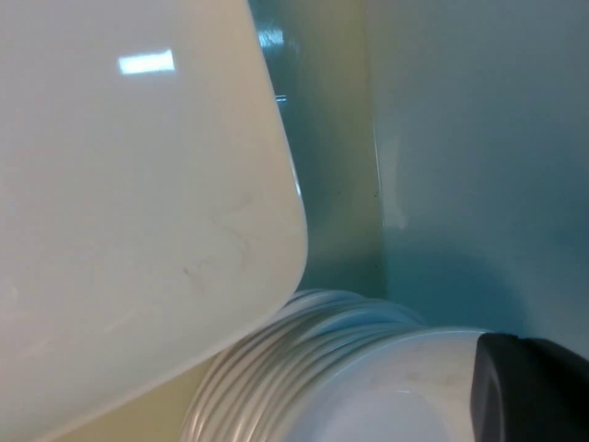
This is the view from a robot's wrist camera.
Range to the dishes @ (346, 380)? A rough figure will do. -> Maybe 7 in.
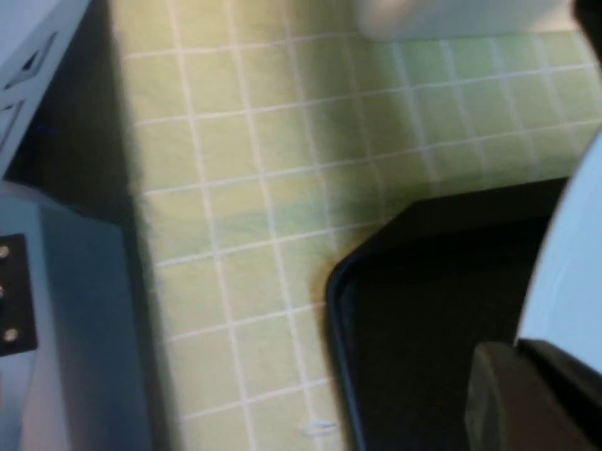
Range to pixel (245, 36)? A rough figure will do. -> Maybe 15 in.
